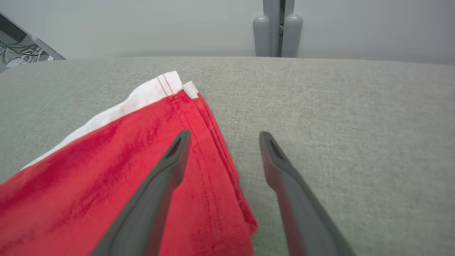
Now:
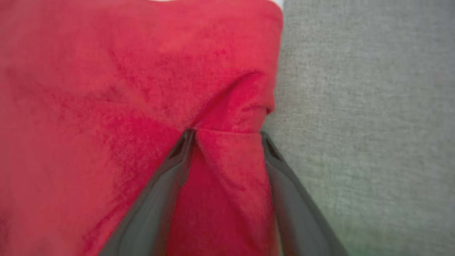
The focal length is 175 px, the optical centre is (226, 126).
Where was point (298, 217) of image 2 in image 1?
on the gripper
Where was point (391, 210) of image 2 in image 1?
out of view
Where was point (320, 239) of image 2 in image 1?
on the gripper
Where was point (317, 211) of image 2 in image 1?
on the gripper
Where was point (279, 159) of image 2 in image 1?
on the gripper
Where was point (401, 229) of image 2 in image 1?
out of view
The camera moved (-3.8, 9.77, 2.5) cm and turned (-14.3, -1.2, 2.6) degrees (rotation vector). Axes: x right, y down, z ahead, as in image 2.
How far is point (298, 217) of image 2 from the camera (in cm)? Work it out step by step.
Match in image 1: it moves with the camera, so can't triangulate
Estimated depth ≈ 6.2 cm
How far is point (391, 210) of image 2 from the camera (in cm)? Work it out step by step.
Match in image 1: out of view, so can't triangulate
Estimated depth ≈ 7.5 cm
